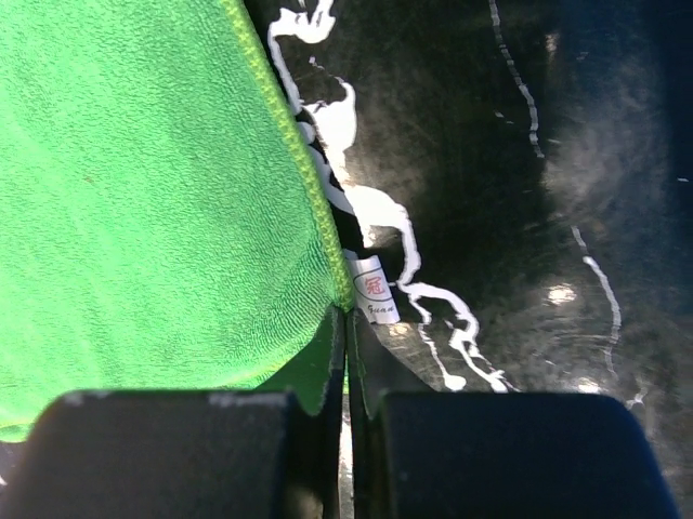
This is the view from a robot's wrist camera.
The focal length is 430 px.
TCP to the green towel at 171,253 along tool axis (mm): 23
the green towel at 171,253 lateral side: left
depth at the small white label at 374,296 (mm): 147
